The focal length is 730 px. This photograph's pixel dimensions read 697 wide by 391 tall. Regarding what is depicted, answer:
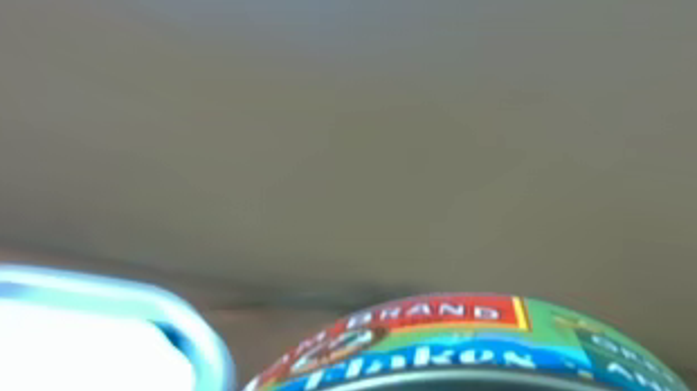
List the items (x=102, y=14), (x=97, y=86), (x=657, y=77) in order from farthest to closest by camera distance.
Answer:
(x=97, y=86)
(x=102, y=14)
(x=657, y=77)

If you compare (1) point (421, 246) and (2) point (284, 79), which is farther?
(1) point (421, 246)

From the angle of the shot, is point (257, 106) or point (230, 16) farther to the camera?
point (257, 106)

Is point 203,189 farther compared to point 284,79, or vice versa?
point 203,189

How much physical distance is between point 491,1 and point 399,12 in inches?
1.25

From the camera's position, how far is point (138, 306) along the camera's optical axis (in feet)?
0.943

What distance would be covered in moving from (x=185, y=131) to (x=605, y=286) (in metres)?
0.200

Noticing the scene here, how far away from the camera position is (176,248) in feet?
1.186

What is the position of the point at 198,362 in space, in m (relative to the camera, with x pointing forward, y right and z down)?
(0.269, -0.052, 0.060)

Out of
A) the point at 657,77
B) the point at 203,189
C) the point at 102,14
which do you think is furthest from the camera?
the point at 203,189

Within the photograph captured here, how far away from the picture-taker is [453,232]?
32.6 cm

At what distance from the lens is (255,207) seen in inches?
13.16

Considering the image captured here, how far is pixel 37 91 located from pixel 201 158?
0.211 ft

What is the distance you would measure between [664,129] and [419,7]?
0.343ft

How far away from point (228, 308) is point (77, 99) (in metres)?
0.131

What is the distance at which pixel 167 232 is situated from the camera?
355mm

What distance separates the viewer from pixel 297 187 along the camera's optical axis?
32.3cm

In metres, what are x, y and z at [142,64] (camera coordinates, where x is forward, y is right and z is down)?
(0.292, -0.074, -0.048)

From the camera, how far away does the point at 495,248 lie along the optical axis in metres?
0.328

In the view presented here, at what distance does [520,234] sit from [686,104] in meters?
0.093

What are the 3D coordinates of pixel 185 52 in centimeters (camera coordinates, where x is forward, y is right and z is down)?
(28.5, -5.7, -5.1)

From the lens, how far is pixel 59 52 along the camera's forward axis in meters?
0.294

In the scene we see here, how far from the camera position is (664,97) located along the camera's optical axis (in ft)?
0.854
